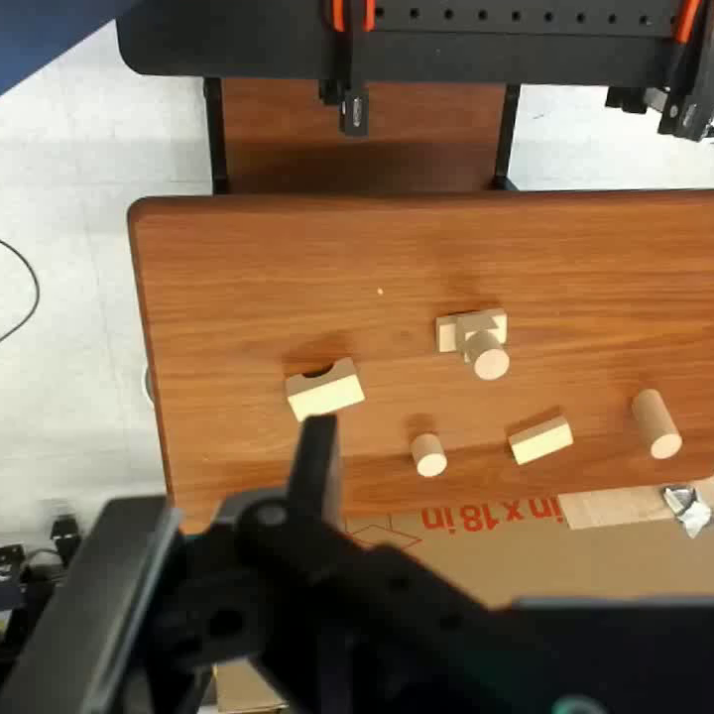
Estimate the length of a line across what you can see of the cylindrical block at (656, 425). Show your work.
Real span: about 7.4 cm
Opposite edges: (640, 393), (671, 455)
Span in the image = sqrt((671 - 640)^2 + (455 - 393)^2) = 69 px
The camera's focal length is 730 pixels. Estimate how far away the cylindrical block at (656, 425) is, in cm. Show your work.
Depth = focal length * real span / span in the image = 730 * 7.4 / 69 = 78.3 cm
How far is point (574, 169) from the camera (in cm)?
145.7
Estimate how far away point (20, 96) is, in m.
1.154
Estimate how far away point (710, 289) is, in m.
0.697
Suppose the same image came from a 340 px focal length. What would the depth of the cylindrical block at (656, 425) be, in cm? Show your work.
Depth = focal length * real span / span in the image = 340 * 7.4 / 69 = 36.5 cm
